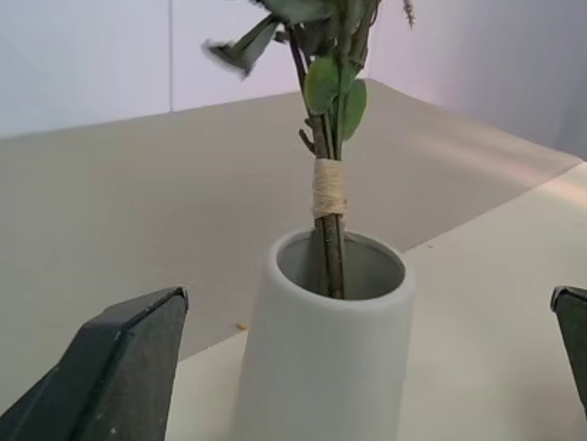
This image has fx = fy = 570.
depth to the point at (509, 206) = 62.2 centimetres
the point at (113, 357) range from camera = 7.1 centimetres
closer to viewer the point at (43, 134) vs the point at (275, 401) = The point at (275, 401)
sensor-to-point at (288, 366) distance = 20.1 centimetres
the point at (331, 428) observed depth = 20.7 centimetres
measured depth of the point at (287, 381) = 20.3 centimetres
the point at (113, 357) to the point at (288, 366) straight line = 13.6 centimetres
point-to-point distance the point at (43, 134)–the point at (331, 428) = 55.7 centimetres
